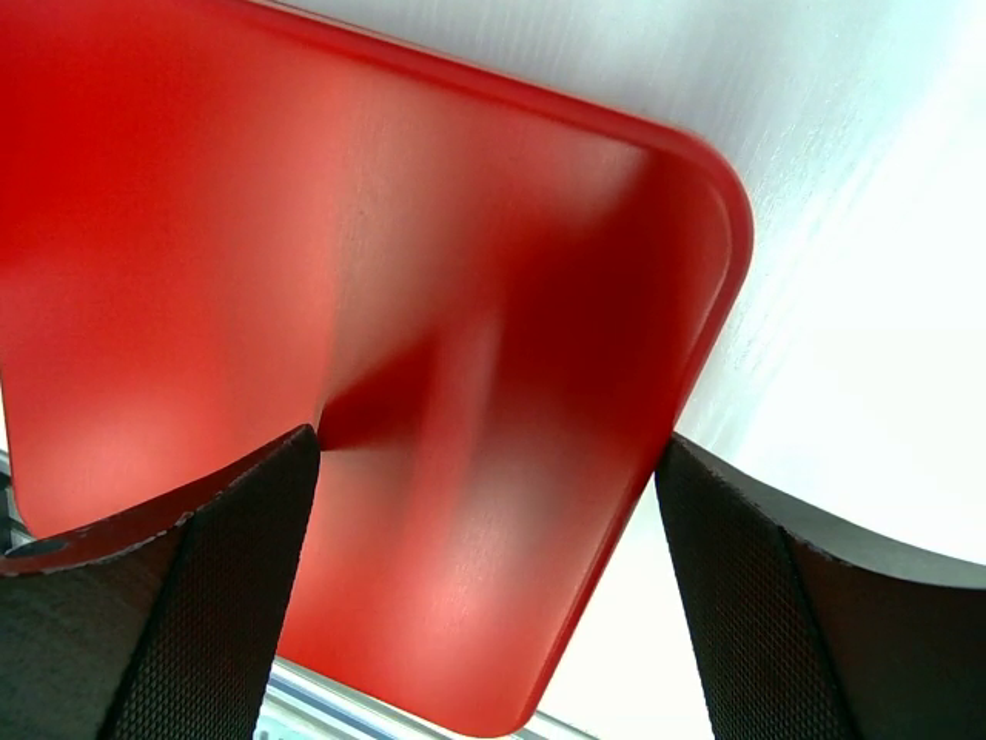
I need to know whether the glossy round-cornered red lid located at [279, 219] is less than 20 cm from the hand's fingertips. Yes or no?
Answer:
Yes
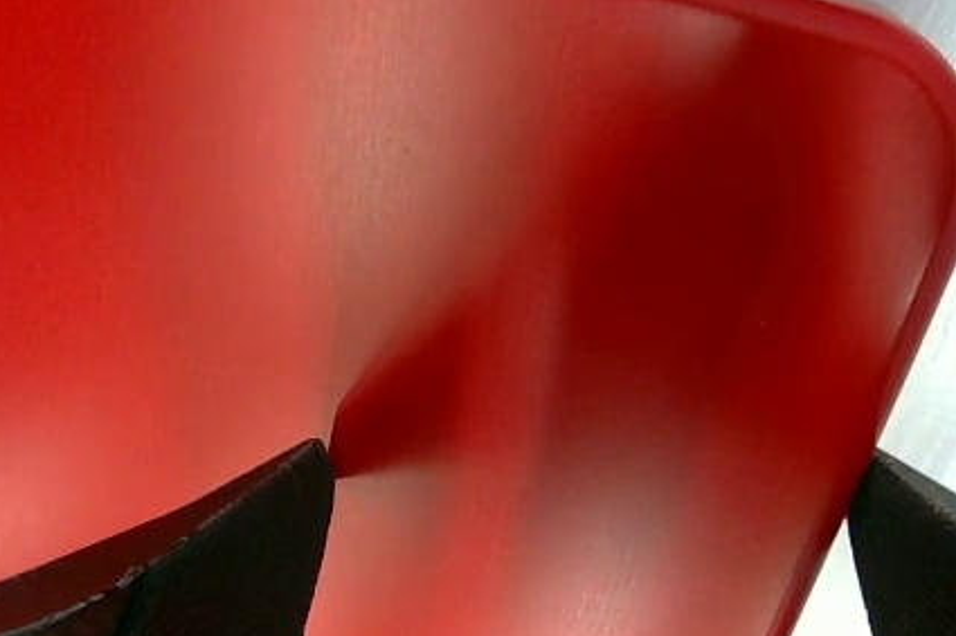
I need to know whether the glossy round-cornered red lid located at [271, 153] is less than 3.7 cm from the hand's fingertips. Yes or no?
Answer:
No
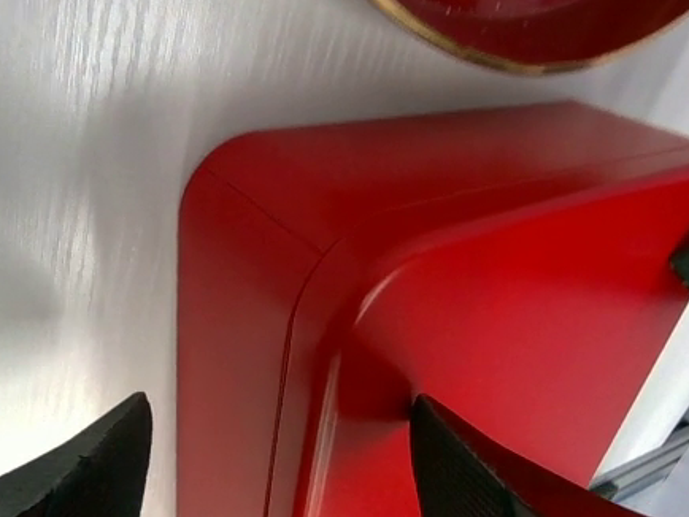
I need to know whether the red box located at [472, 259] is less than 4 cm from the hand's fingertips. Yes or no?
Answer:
No
